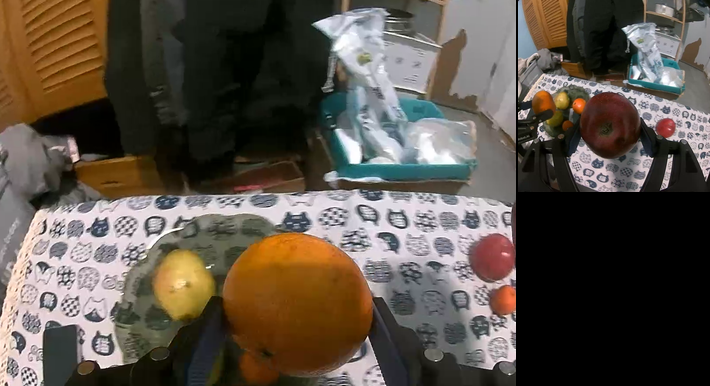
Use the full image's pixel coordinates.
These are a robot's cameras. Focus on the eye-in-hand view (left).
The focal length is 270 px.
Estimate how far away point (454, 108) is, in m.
1.496
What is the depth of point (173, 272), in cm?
26.1
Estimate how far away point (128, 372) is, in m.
0.065
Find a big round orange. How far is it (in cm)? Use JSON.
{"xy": [296, 303], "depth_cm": 8.8}
